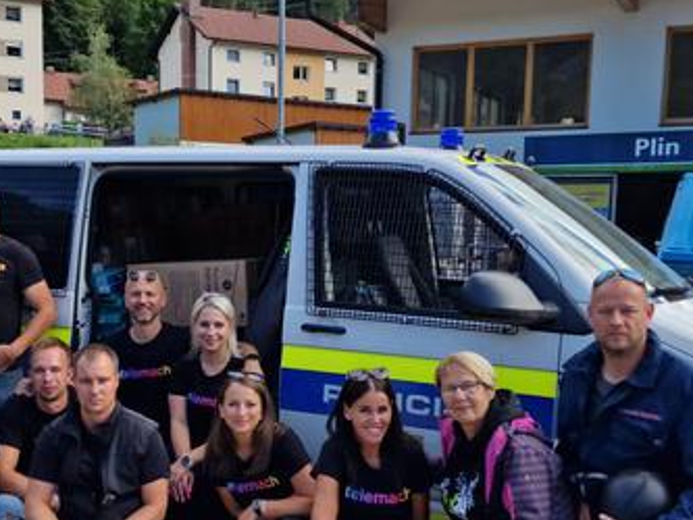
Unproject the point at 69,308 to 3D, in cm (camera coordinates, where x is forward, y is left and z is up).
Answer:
(421, 131, -23)

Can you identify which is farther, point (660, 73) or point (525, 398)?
point (660, 73)

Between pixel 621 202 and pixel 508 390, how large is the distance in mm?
9139

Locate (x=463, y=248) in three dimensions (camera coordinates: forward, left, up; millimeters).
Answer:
(3690, -456, 41)

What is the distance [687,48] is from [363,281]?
30.7 feet

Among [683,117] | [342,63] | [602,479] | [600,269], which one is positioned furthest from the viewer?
[342,63]

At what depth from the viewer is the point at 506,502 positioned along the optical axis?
2933 millimetres

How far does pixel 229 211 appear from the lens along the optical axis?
15.8 ft

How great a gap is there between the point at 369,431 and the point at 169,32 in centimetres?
6314

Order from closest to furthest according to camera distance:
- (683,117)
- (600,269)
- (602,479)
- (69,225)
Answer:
1. (602,479)
2. (600,269)
3. (69,225)
4. (683,117)

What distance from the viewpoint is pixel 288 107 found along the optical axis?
71.4 feet

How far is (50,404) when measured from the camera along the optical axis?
3.70 meters

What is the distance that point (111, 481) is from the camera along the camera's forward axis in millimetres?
3424

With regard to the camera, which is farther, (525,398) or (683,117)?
(683,117)

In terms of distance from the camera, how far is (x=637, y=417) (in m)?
2.94

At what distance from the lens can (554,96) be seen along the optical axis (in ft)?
41.0

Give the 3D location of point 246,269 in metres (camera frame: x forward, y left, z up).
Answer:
(4.81, 0.53, -0.05)

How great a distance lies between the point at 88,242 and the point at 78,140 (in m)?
44.4

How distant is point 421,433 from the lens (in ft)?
12.0

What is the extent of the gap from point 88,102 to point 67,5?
2137 centimetres

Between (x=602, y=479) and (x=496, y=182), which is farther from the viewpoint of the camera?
(x=496, y=182)

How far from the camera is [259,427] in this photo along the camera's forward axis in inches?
141

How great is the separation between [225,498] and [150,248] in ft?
5.20
